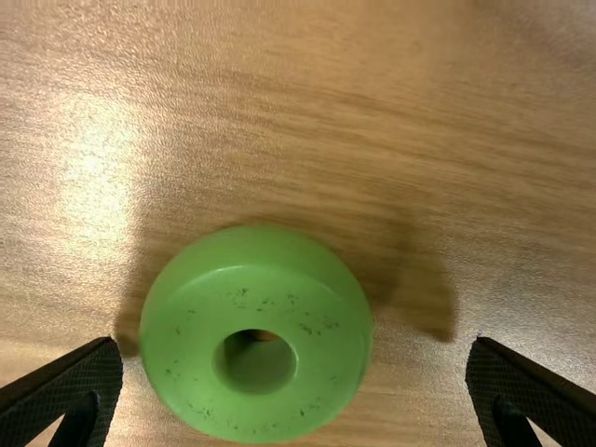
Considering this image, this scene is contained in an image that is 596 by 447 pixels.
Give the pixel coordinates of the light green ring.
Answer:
[312, 396]

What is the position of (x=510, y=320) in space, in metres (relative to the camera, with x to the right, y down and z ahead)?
(0.061, 0.027, 0.100)

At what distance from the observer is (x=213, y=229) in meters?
0.088

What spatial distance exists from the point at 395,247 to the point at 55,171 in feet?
0.272

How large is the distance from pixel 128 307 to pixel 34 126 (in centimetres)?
4.8

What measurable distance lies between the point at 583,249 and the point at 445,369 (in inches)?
1.94

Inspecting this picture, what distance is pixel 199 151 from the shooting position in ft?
0.269

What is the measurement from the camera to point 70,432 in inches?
3.16

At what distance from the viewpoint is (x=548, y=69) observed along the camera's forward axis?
7.8cm

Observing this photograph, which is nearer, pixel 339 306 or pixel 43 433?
pixel 339 306

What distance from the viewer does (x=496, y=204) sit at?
8.9 centimetres

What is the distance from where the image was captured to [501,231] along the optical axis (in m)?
0.091

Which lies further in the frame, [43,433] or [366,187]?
[43,433]

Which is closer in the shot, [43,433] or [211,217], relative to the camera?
[211,217]

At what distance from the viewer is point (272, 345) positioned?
90mm

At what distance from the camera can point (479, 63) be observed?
7.8cm

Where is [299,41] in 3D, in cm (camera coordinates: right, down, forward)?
(0.2, -3.8, 7.5)

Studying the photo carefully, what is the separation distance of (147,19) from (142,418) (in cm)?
10.7
